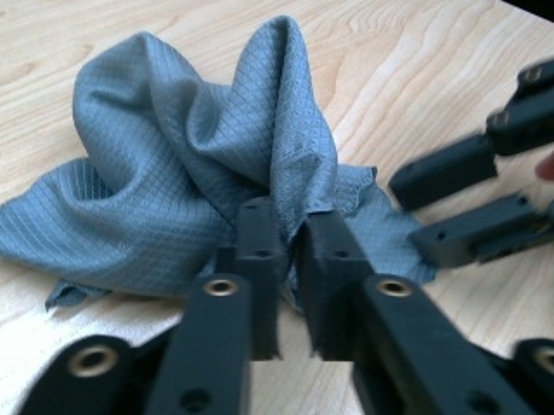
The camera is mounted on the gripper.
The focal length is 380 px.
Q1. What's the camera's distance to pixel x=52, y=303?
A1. 11.7 cm.

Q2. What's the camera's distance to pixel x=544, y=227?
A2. 12.6 cm.

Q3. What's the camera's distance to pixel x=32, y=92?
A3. 17.6 cm.

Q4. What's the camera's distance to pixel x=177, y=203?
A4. 10.9 cm.

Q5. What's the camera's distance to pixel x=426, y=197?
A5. 16.1 cm.

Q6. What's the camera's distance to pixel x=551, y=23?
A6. 35.0 cm.

